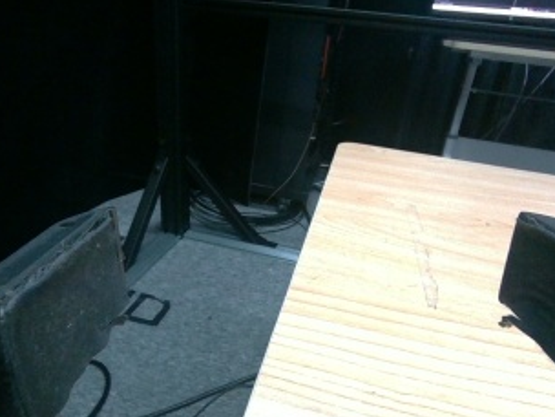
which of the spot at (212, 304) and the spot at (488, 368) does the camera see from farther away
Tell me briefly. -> The more distant is the spot at (212, 304).
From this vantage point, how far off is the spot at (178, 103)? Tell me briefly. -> About 1046 millimetres from the camera.
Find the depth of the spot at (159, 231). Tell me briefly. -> Estimated at 1326 millimetres.
